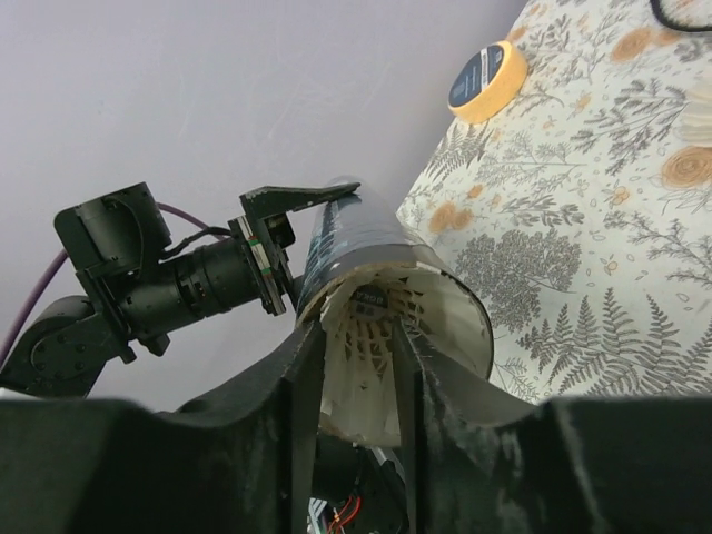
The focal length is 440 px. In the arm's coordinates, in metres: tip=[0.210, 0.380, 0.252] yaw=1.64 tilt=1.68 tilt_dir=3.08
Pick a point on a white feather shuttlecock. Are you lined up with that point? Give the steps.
White feather shuttlecock: at (695, 117)
Where the gripper would land if lowered vertically: (685, 501)
Error right in the picture ≈ 0.152 m
Error up in the picture ≈ 0.239 m
Picture right, in the arm's axes = (cos(yaw), sin(yaw)) = (cos(1.64), sin(1.64)) = (-0.069, 0.998)
Picture up, in the arm's axes = (-sin(yaw), cos(yaw)) = (-0.998, -0.069)
Move = error right × picture right + error up × picture up = 0.152 × (-0.069, 0.998) + 0.239 × (-0.998, -0.069) = (-0.249, 0.135) m
New position = tip + move = (0.210, 0.380) + (-0.249, 0.135) = (-0.039, 0.515) m
Length of the move = √((-0.249)² + 0.135²) = 0.283 m
Lined up (within 0.02 m)? 0.283 ≥ 0.02, so no
